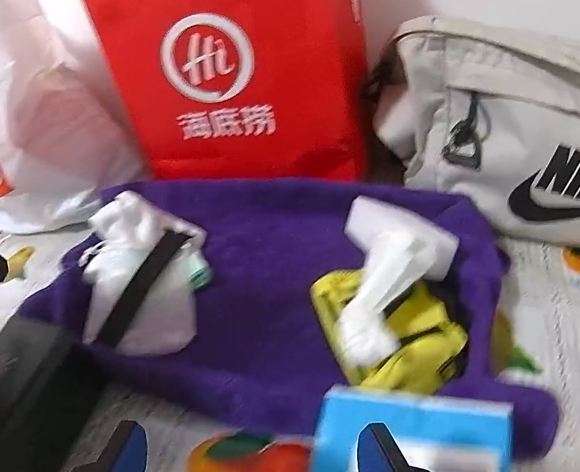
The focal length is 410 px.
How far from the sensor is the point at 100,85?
0.48 m

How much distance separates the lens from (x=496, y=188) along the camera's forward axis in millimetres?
306

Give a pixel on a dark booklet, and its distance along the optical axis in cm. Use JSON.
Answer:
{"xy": [14, 397], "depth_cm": 18.6}

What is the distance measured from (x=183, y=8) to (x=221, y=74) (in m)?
0.07

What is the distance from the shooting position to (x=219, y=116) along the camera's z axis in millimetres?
363

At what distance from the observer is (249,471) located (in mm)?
200

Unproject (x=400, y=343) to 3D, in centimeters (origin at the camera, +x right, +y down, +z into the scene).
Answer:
(6.4, 5.9, 22.0)

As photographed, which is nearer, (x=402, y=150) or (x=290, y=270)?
(x=290, y=270)

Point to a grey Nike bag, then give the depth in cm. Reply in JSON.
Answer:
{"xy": [552, 139], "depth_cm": 26.7}

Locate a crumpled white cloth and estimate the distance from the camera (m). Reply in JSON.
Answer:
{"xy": [382, 279], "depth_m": 0.226}

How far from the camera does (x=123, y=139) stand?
43.1 centimetres

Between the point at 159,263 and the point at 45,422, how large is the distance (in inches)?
6.38

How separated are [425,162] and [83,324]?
32.0cm

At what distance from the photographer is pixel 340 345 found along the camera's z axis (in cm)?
23.7

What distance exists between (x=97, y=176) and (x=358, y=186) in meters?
0.28

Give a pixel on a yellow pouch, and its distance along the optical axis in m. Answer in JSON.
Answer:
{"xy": [408, 330], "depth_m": 0.233}

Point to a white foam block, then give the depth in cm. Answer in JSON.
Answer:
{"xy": [401, 232], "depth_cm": 23.2}

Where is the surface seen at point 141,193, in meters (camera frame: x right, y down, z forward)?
(-0.155, -0.049, 0.409)

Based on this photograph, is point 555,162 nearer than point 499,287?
No

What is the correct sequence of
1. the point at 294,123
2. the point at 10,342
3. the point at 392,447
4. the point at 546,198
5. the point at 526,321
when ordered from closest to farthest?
the point at 392,447 → the point at 10,342 → the point at 526,321 → the point at 546,198 → the point at 294,123

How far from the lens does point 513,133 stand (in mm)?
282

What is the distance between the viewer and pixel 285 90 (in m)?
0.33
